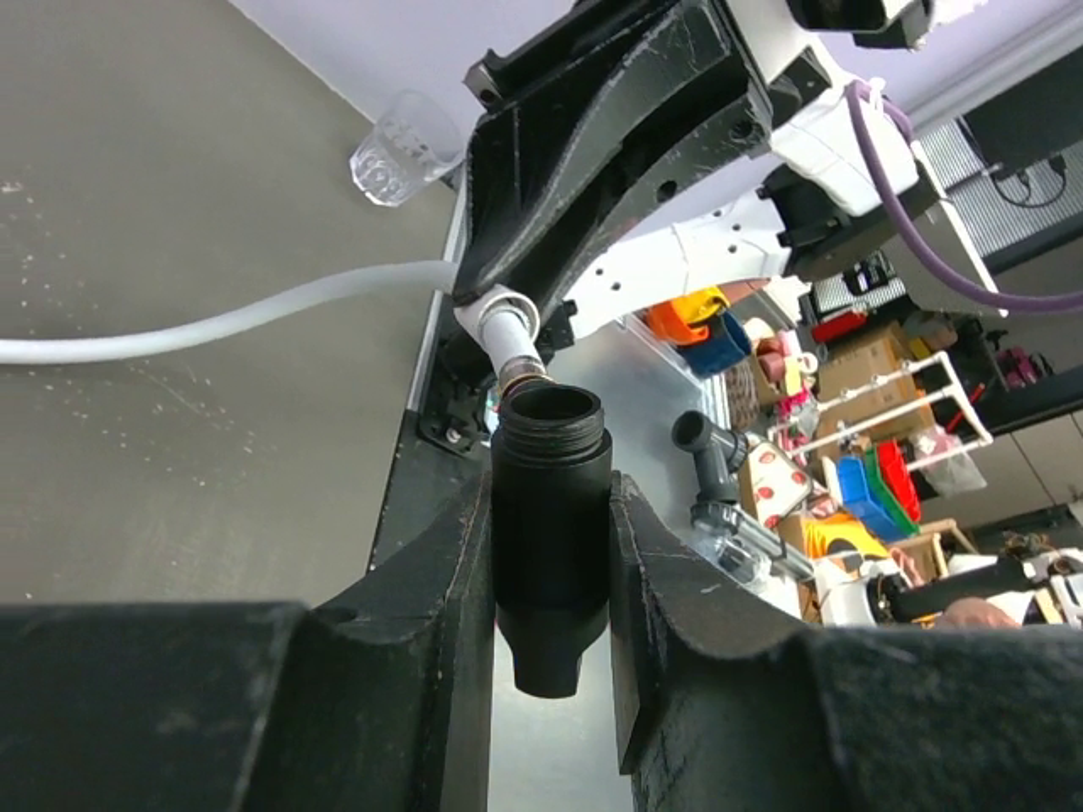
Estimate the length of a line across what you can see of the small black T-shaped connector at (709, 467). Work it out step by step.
Physical size ≈ 11.0 cm
Opposite edges: (709, 420), (709, 501)
Apparent size = 501 - 420 = 81 px
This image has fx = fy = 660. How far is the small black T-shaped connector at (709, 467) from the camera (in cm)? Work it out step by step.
Depth = focal length × physical size / apparent size = 660 × 11.0 / 81 = 89.6 cm
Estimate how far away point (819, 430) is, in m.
3.610
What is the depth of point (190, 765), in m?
0.031
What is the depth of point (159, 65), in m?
0.536
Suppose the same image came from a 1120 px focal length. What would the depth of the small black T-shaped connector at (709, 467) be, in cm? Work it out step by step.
Depth = focal length × physical size / apparent size = 1120 × 11.0 / 81 = 152.1 cm
